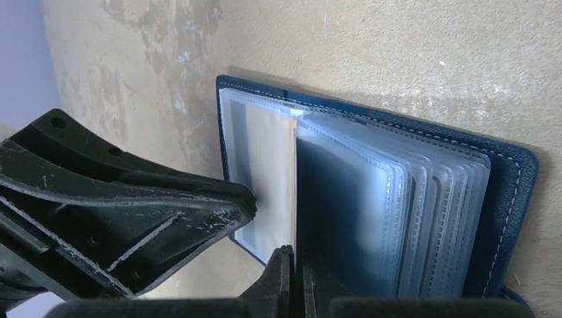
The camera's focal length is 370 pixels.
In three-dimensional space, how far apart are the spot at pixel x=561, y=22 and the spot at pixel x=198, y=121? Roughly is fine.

Approx. 21 cm

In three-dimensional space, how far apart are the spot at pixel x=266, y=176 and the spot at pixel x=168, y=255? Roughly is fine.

Approx. 7 cm

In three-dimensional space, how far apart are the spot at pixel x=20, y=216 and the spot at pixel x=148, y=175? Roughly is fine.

Approx. 6 cm

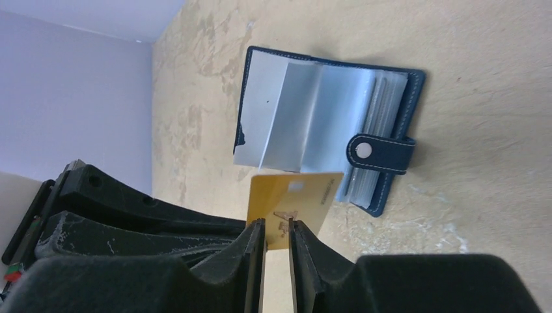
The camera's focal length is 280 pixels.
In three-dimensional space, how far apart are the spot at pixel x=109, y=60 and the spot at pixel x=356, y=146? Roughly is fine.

Approx. 82 cm

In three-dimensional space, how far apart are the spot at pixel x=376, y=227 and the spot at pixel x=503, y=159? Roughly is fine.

Approx. 9 cm

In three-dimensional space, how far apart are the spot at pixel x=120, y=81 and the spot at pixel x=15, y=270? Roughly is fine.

Approx. 78 cm

